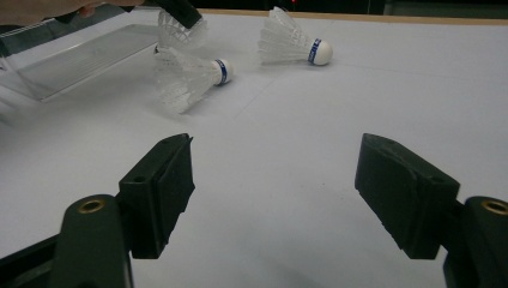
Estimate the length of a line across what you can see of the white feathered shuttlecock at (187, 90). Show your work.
Real size ≈ 5.9 cm
Opposite edges: (183, 111), (195, 56)
Size in pixels = sqrt((195 - 183)^2 + (111 - 56)^2) = 56 px
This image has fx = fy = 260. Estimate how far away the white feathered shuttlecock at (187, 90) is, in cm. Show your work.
Distance from the camera = focal length * real size / size in pixels = 260 * 5.9 / 56 = 27.4 cm
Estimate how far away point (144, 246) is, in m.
0.070
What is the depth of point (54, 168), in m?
0.215
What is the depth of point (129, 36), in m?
0.471
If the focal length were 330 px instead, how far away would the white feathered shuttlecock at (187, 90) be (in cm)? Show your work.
Distance from the camera = focal length * real size / size in pixels = 330 * 5.9 / 56 = 34.8 cm
